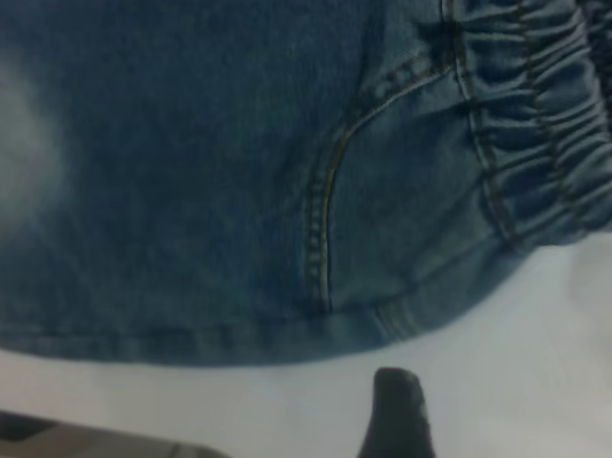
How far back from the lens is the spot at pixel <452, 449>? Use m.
Around 0.275 m
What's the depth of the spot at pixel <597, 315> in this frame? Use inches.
Around 9.6 in
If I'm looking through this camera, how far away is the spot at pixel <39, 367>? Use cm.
Around 37.7 cm
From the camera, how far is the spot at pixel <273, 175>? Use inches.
Around 11.5 in
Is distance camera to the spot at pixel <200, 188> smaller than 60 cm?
Yes
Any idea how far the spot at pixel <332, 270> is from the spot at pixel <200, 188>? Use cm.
Around 7.3 cm
